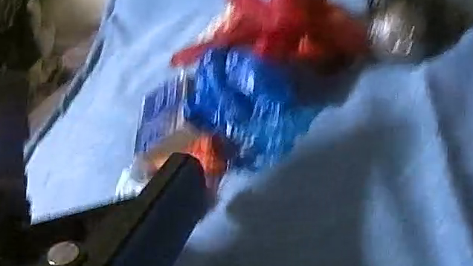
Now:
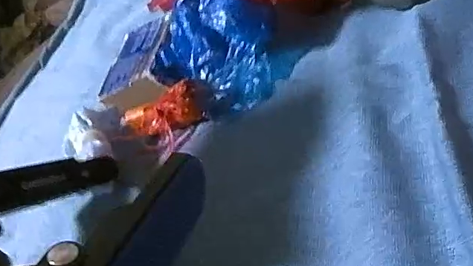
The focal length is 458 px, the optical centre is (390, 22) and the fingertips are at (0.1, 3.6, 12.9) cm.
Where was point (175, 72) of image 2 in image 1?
[202, 125]
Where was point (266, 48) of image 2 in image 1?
[288, 107]
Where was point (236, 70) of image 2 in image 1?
[260, 127]
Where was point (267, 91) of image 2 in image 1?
[288, 145]
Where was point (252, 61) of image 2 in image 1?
[276, 118]
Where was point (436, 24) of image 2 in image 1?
[443, 81]
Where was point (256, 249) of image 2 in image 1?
out of view
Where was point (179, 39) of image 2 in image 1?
[206, 96]
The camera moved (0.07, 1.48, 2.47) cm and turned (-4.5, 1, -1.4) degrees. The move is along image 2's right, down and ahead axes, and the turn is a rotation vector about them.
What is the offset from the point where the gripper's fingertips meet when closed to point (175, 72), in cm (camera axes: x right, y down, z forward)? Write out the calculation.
In image 1: (202, 125)
Lens distortion: too large to triangulate
Estimated depth ≈ 31.2 cm
Right of the camera ≈ -16.0 cm
Down from the camera ≈ 3.7 cm
Offset = (right, down, depth) - fingertips = (-16.0, 3.7, 31.2) - (0.1, 3.6, 12.9) = (-16.1, 0.1, 18.3) cm
Between the fingers? no
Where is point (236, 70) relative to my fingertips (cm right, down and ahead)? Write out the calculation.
In image 1: (260, 127)
Lens distortion: too large to triangulate
Estimated depth ≈ 29.5 cm
Right of the camera ≈ -10.4 cm
Down from the camera ≈ 3.3 cm
Offset = (right, down, depth) - fingertips = (-10.4, 3.3, 29.5) - (0.1, 3.6, 12.9) = (-10.5, -0.3, 16.6) cm
Between the fingers? no
